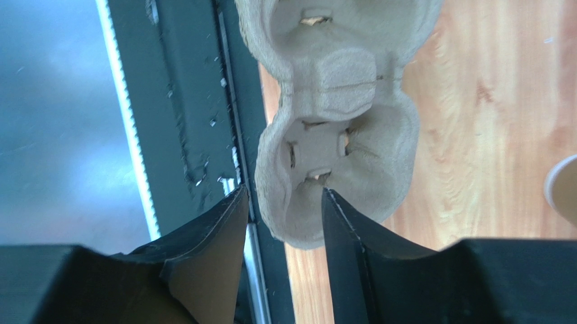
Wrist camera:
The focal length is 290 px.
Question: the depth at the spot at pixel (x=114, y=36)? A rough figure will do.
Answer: 12 inches.

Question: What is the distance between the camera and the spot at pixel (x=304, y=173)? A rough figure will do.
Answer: 8 inches.

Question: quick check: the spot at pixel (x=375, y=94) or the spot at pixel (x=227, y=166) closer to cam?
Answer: The spot at pixel (x=375, y=94).

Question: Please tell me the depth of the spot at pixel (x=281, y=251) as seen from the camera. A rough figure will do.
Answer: 13 inches.

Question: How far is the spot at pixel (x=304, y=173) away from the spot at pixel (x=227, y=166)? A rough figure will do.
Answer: 6 inches.

